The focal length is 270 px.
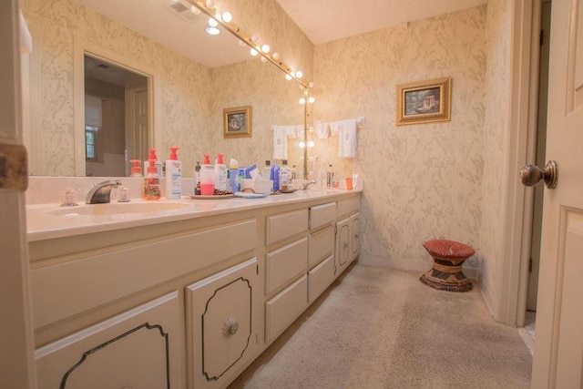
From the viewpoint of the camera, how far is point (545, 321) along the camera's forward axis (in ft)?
1.96

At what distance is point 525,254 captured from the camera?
1468mm

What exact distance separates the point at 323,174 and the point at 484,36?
1.69m

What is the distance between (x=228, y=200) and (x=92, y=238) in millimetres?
660

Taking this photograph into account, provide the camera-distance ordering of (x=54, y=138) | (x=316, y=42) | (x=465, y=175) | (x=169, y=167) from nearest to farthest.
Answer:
(x=54, y=138) < (x=169, y=167) < (x=465, y=175) < (x=316, y=42)

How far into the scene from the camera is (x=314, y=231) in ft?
5.22

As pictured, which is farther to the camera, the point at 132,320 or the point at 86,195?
the point at 86,195

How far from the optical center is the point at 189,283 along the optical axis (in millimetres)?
775

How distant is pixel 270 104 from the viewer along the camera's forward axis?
2102 mm

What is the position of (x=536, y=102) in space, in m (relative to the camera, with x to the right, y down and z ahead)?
(1.28, -0.48, 1.42)

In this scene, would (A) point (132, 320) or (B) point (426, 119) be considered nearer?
(A) point (132, 320)

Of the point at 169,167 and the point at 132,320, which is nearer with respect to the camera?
the point at 132,320

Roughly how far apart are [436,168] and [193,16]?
2.11 metres

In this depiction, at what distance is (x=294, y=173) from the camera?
2498mm

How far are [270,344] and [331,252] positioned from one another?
786 millimetres

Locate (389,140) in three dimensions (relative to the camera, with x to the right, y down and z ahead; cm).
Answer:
(89, -49, 247)

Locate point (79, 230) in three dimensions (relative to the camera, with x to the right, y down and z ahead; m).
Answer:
(-0.40, 0.07, 0.51)

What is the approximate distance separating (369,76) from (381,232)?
146cm

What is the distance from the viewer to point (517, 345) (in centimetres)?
132

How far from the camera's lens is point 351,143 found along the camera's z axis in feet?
8.26

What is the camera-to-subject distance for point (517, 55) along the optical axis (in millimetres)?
1425

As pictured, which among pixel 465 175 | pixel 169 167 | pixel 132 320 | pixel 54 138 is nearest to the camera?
pixel 132 320

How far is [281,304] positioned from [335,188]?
163 cm
